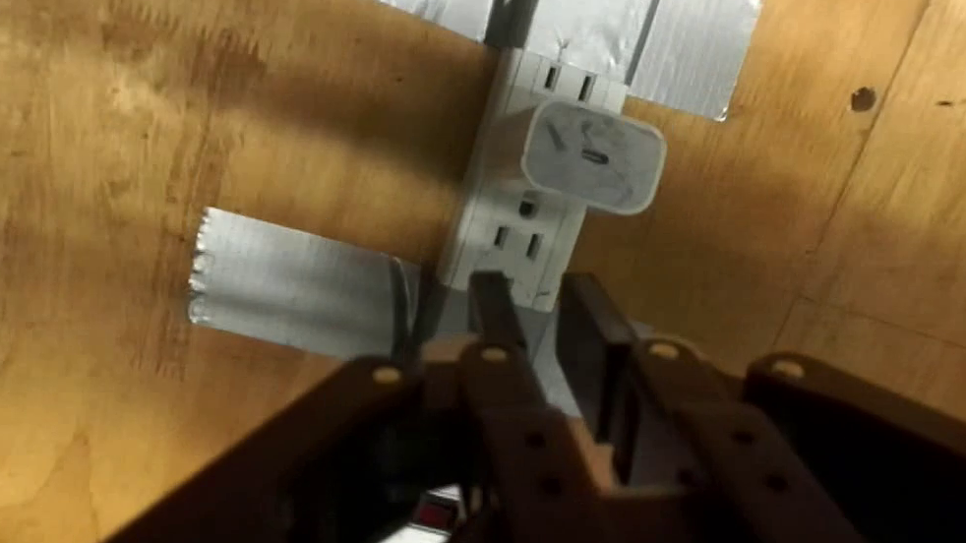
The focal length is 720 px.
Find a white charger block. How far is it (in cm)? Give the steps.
Location: (566, 146)
Opposite edges: (497, 125), (660, 178)
Span in the image = √((660 - 497)² + (178 - 125)²) = 171 px
Real span ≈ 5.4 cm
Depth = focal length · real span / span in the image = 720 · 5.4 / 171 = 22.7 cm
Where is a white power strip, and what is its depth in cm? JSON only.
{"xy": [518, 227], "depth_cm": 25.9}
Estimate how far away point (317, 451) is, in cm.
9.9
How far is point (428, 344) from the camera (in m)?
0.269
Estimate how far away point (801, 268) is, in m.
0.301
